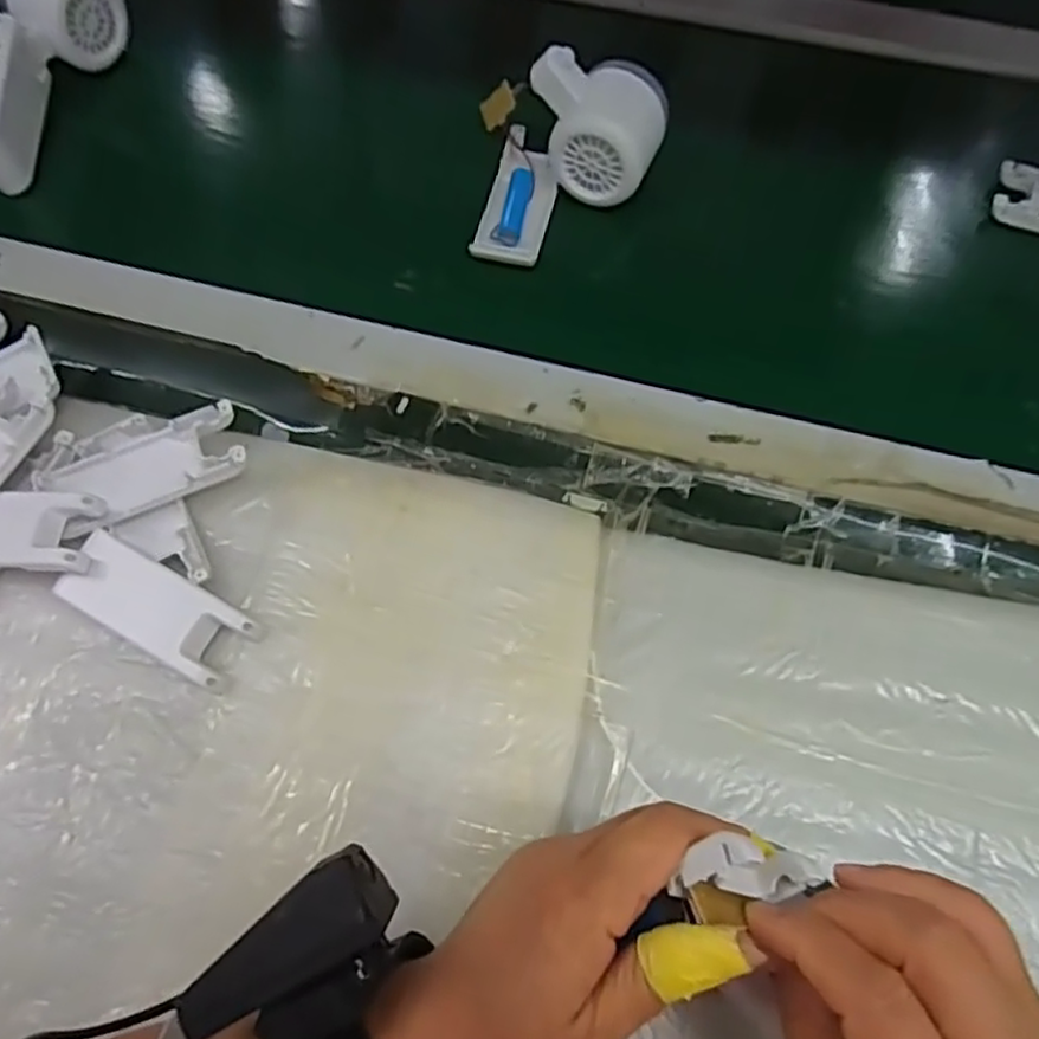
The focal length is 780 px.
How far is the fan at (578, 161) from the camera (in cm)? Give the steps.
Opposite edges: (603, 61), (534, 264)
Actual size: about 12.4 cm
Apparent size = sqrt((603 - 534)^2 + (264 - 61)^2) = 214 px
Distance = focal length * actual size / apparent size = 780 * 12.4 / 214 = 45.2 cm
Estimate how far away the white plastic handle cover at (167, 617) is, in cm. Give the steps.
Opposite edges: (60, 576), (222, 678)
Actual size: about 9.1 cm
Apparent size = sqrt((222 - 60)^2 + (678 - 576)^2) = 191 px
Distance = focal length * actual size / apparent size = 780 * 9.1 / 191 = 37.2 cm
